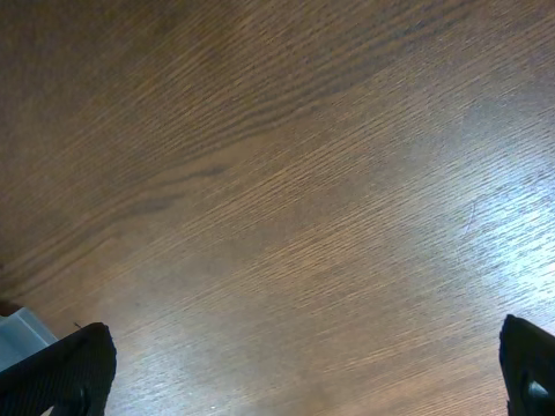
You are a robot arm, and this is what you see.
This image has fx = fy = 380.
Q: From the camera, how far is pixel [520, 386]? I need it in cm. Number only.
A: 8.3
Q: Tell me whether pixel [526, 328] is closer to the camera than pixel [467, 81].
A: yes
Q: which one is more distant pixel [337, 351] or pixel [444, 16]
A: pixel [337, 351]
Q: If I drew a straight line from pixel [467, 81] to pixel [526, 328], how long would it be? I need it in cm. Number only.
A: 17.1
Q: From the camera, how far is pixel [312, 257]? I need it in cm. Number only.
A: 26.7
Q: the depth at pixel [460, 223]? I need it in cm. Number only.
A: 24.2
